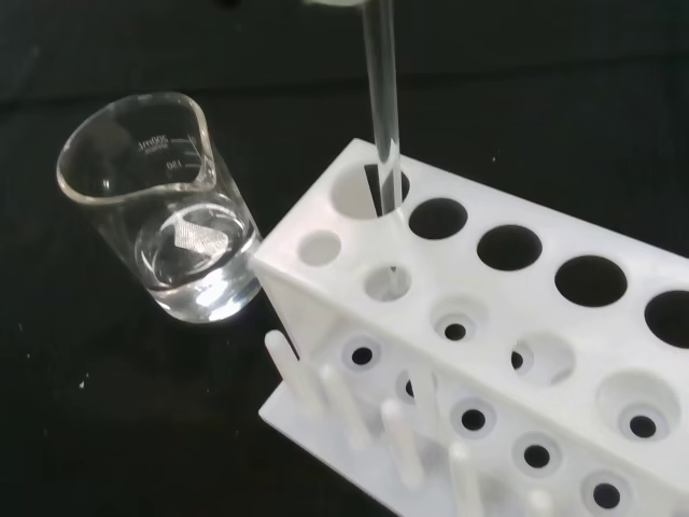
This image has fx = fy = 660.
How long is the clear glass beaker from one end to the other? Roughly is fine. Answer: 114 mm
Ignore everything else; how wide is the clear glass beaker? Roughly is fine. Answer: 65 mm
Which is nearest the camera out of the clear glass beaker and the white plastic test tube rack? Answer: the white plastic test tube rack
